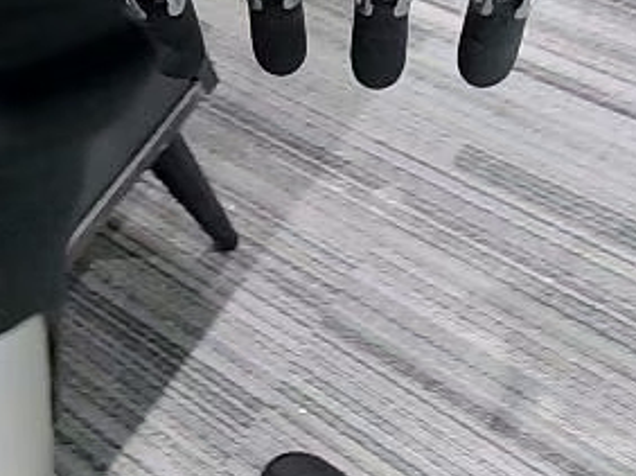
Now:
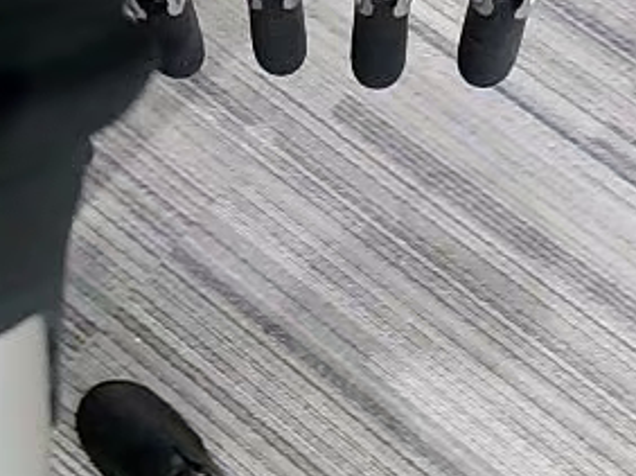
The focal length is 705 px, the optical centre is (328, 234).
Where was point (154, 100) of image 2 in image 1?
[284, 182]
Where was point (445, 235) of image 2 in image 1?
[595, 267]
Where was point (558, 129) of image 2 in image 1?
out of view
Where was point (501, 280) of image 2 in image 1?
out of view
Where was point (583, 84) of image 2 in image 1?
out of view
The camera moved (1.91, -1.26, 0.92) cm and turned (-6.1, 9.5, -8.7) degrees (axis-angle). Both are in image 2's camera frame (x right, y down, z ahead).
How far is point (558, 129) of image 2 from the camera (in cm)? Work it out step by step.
Same point in image 1: out of view, so can't triangulate
Depth: about 64.7 cm
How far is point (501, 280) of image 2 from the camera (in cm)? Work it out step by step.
Same point in image 1: out of view, so can't triangulate
Depth: about 59.9 cm
